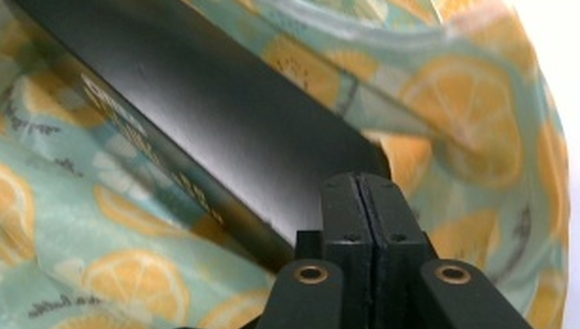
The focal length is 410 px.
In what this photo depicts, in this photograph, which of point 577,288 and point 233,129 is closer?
point 233,129

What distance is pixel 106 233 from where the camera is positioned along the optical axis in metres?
0.137

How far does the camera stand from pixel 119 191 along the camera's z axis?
0.622 feet

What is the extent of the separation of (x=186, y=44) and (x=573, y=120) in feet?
0.680

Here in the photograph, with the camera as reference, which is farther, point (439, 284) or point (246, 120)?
point (246, 120)

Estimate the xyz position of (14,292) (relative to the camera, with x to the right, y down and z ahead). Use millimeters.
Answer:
(-93, 43, 144)

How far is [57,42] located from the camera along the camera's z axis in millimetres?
167

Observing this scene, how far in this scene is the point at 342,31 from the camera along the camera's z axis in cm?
15.0

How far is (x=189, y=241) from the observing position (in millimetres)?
142

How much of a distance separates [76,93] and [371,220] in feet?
0.612

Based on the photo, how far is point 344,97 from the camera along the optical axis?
16.9cm

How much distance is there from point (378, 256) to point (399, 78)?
0.088m

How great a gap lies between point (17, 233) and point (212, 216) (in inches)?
2.67

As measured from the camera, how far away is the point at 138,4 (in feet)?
0.575

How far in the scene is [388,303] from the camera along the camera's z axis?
7.6 cm

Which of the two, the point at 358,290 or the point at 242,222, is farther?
the point at 242,222

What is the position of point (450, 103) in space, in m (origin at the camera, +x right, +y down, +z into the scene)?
(0.055, -0.021, 0.138)

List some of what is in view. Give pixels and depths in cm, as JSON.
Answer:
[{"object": "box", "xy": [195, 97], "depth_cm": 15.3}, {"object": "bag", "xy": [63, 218], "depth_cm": 13.7}]
